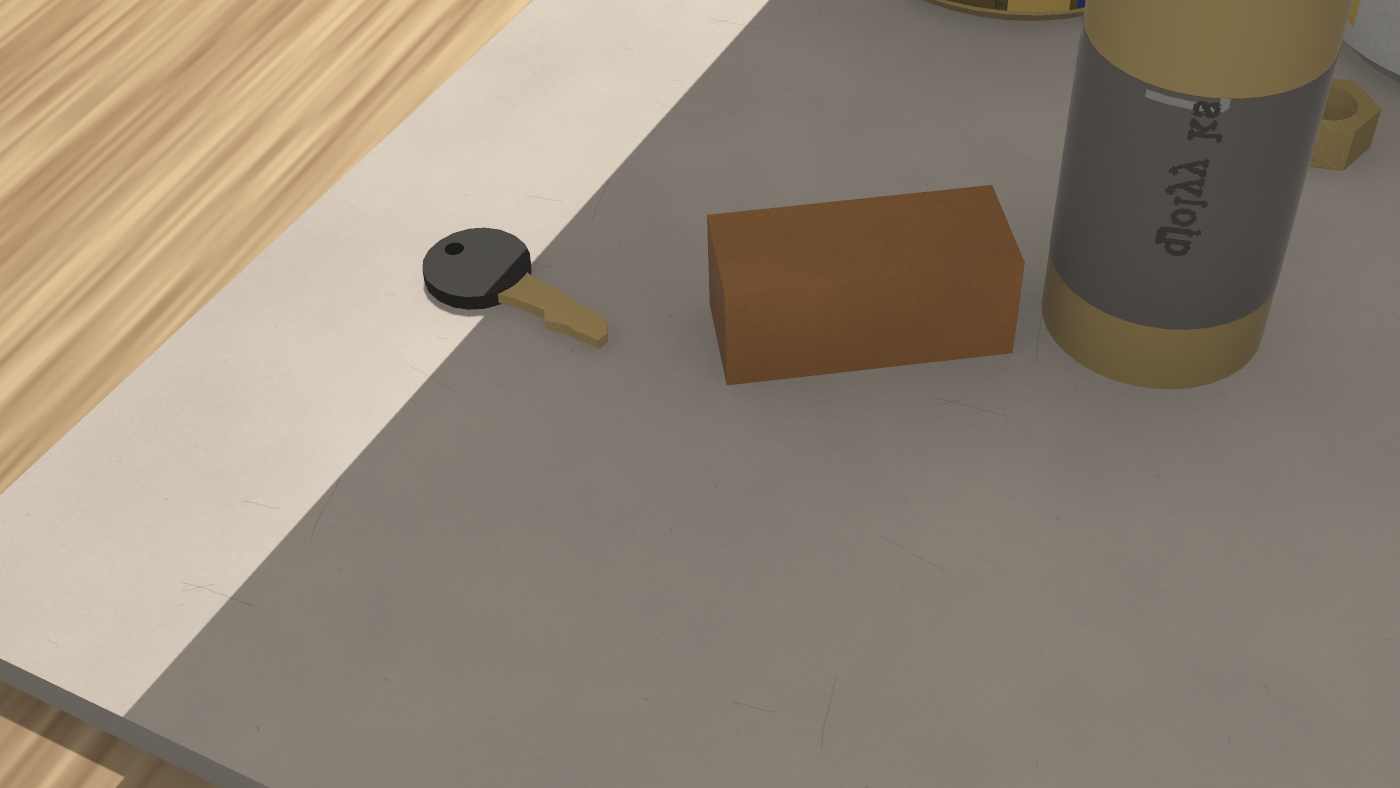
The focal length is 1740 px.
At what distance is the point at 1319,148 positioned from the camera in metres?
0.37

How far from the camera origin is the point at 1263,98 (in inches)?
10.97

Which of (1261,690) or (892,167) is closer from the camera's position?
(1261,690)

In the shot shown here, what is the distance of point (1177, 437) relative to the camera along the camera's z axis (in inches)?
12.39

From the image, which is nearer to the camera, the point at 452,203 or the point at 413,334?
the point at 413,334

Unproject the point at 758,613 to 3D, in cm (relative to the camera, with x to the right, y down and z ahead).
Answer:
(1.0, 3.6, 28.8)

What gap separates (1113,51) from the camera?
285mm

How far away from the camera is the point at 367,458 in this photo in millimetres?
316

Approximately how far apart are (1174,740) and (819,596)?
6.1cm

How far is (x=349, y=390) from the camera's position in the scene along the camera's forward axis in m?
0.33

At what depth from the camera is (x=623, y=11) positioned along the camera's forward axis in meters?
0.42

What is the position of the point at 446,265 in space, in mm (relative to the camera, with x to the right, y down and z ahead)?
(-51, -26, 350)

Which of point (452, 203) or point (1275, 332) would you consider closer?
point (1275, 332)

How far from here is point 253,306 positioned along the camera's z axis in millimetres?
347

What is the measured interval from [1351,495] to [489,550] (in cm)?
15.0

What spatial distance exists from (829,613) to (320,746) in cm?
8.4

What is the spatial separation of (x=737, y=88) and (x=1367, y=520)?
0.17 m
